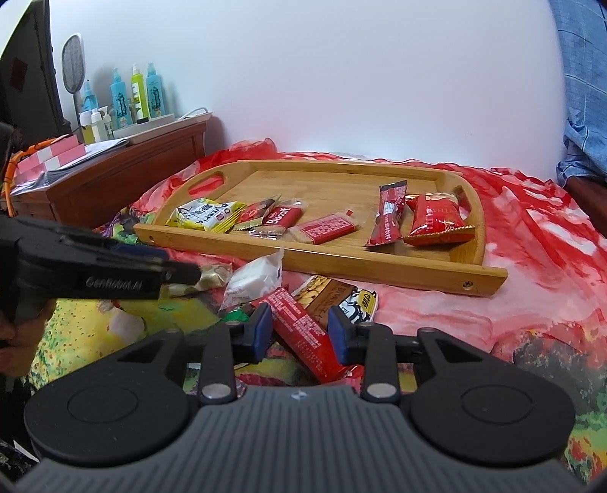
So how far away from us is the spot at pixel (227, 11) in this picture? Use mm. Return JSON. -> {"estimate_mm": 565}
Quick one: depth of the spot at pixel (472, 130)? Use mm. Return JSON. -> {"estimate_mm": 535}
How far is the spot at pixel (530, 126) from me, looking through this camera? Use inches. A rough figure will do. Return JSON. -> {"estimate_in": 18}
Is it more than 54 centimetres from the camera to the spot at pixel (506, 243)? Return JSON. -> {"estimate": false}
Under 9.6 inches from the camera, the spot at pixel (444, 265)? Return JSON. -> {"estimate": true}
